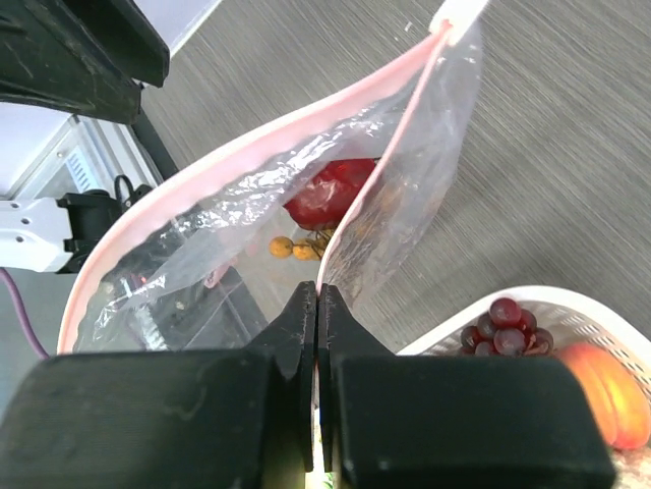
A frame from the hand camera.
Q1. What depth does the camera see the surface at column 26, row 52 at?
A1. 11.6 centimeters

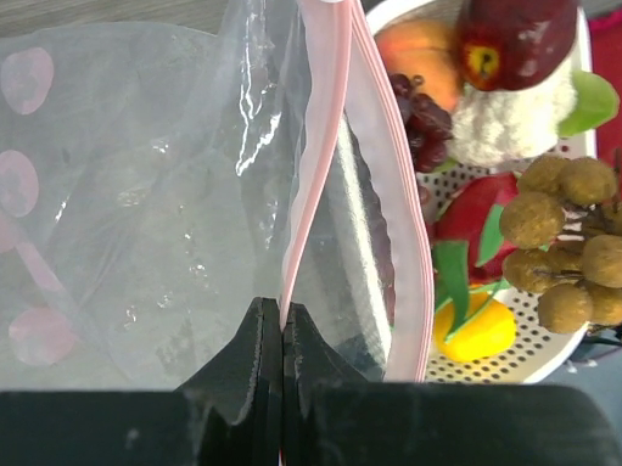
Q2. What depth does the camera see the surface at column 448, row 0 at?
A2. 33.7 centimeters

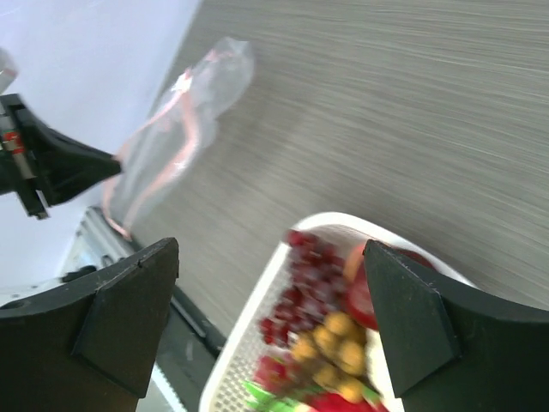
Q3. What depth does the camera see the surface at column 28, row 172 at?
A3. 29.2 centimeters

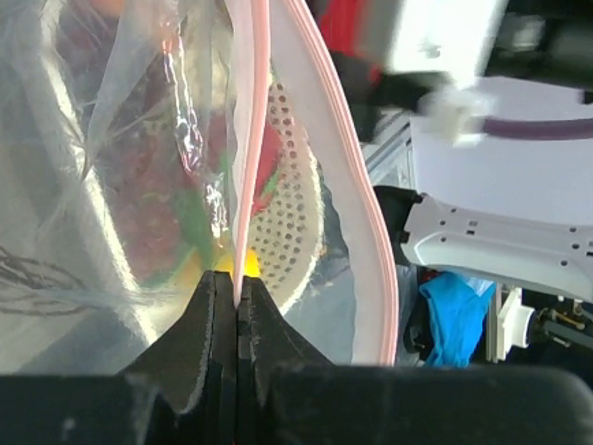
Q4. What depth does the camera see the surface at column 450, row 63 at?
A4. 23.5 centimeters

